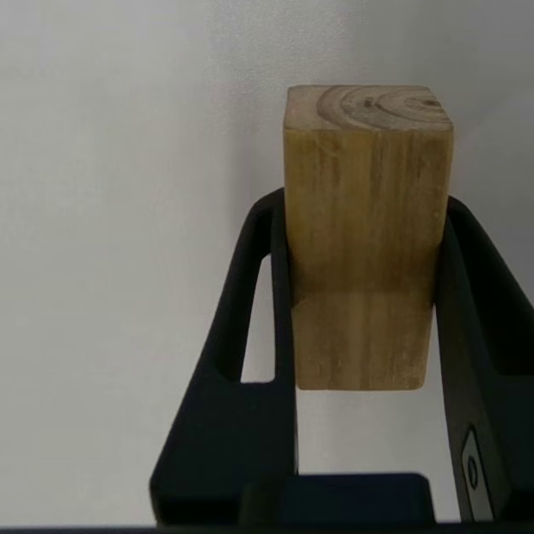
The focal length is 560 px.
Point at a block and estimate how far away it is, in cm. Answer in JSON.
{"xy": [365, 225], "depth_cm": 10.5}
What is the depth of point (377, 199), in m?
0.103
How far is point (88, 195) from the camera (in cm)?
14.9
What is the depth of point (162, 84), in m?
0.137
